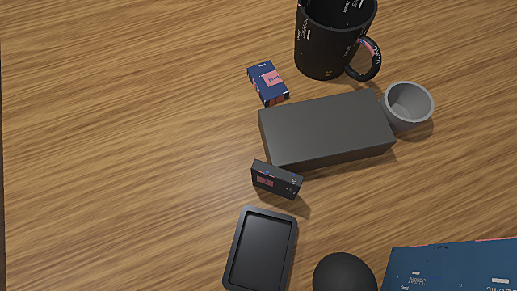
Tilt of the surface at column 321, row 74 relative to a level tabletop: 84 deg
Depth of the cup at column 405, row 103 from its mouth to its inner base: 3.6 cm
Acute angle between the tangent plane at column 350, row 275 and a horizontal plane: 21 deg
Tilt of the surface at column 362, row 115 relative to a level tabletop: 0 deg
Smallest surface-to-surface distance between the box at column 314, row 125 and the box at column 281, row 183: 0.5 cm
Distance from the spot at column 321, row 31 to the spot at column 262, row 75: 9.8 cm
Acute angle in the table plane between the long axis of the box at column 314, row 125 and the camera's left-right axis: 12 deg
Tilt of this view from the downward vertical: 23 deg
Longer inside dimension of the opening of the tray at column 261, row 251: 7.4 cm
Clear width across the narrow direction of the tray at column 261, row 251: 5.1 cm
